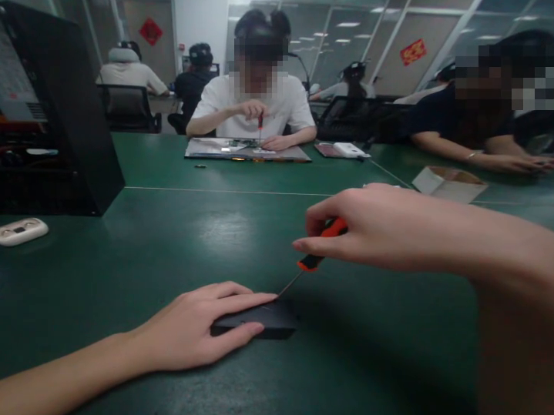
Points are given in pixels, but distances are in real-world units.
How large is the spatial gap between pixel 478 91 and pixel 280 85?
73.2 centimetres

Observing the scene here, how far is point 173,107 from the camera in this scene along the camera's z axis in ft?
7.878

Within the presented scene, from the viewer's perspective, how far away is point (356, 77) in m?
2.548

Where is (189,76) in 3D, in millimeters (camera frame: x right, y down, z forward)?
(-781, -1522, 2202)

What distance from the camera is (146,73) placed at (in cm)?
215.9

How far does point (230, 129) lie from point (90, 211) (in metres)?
0.896

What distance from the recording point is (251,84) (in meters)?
1.112

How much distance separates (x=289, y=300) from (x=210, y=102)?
3.567 ft

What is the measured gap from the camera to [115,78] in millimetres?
1988

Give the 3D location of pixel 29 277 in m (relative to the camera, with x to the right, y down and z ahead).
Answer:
(-0.353, 0.133, 0.273)

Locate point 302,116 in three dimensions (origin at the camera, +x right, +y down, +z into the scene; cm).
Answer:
(9.6, -51.5, 116.8)

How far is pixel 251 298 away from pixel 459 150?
1.175 m

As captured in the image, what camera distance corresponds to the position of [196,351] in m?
0.193

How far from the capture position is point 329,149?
3.318 feet

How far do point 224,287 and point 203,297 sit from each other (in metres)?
0.032

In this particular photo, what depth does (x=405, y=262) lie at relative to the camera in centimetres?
16.0

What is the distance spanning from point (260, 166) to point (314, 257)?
0.616m

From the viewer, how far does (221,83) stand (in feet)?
3.547
